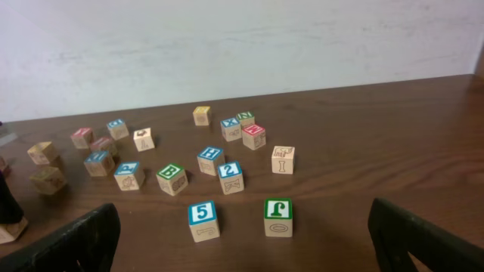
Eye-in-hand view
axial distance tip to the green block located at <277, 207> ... 5.6 inches
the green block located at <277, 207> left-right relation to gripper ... Right
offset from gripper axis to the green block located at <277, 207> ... 1.6 inches to the right, 4.5 inches down
